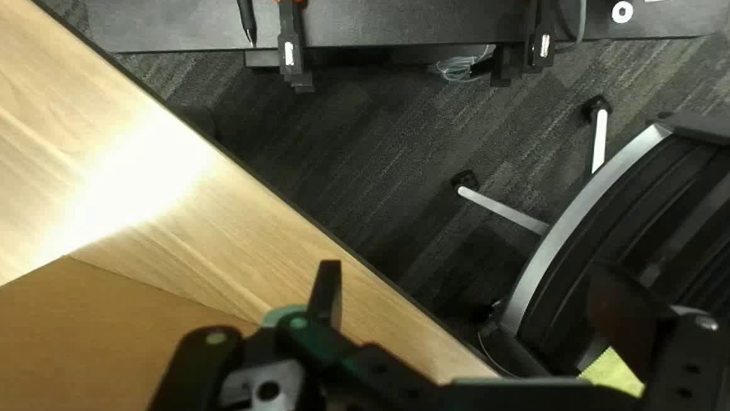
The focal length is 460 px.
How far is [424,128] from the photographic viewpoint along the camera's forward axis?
4.015 ft

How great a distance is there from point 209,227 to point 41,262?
18.9 centimetres

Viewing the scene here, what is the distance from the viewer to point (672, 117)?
0.729m

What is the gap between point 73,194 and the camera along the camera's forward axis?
51.2 centimetres

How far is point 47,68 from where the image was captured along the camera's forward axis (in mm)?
486

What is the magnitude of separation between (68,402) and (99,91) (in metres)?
0.309

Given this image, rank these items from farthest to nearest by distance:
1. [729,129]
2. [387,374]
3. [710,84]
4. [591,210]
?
[710,84] → [591,210] → [729,129] → [387,374]

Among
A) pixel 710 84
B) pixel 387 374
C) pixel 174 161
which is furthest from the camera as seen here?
pixel 710 84

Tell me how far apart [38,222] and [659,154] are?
84.5 centimetres

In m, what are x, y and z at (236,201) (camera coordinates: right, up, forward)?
(-0.142, 0.005, 0.518)

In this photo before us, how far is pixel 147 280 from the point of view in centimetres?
53.3

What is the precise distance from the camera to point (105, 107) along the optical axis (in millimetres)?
495

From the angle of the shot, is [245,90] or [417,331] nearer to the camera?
[417,331]

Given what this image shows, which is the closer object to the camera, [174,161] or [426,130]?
[174,161]

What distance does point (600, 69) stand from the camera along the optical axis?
1195 mm

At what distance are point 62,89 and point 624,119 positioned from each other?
1.247 m

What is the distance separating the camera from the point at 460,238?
128.0cm

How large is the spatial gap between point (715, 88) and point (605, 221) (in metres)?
0.791

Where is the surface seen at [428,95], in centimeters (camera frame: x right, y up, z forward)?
(16.5, 28.8, 120.8)

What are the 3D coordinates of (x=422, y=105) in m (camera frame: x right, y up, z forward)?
(0.151, 0.261, 1.212)

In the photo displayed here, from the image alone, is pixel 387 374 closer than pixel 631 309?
Yes

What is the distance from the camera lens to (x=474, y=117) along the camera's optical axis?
1.220 metres

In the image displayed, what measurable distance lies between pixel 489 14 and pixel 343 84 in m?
0.762
